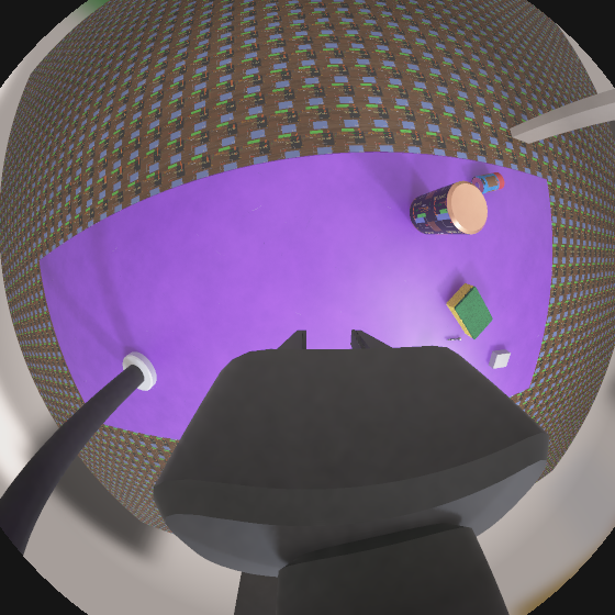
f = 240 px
Input: What's the depth to the block at (x=499, y=358)?
[A] 37.9 centimetres
[B] 65.0 centimetres
[C] 111.8 centimetres
Output: A
Input: Give the 3D distance separating the surface at (x=502, y=126) and the battery at (x=489, y=182).
[A] 235.8 centimetres
[B] 99.8 centimetres
[C] 65.0 centimetres
[D] 153.4 centimetres
Output: D
Input: farther from camera: the sponge at (x=470, y=310) or the can at (x=449, y=210)?
[A] the can
[B] the sponge
Output: B
Input: What's the distance from my viewpoint to the battery at (x=489, y=182)?
[A] 9.7 centimetres
[B] 16.3 centimetres
[C] 27.6 centimetres
Output: C
Input: I'd like to know the distance between the block at (x=499, y=358) and the can at (x=449, y=210).
[A] 64.9 centimetres
[B] 21.0 centimetres
[C] 37.0 centimetres
Output: C
Input: Tell me the distance between the camera and the surface at (x=502, y=126).
[A] 169.2 centimetres
[B] 42.3 centimetres
[C] 21.1 centimetres
[D] 84.6 centimetres
Output: D
Input: In this picture, how far from the camera is the surface at (x=145, y=443)?
[A] 161.1 centimetres
[B] 80.9 centimetres
Output: A
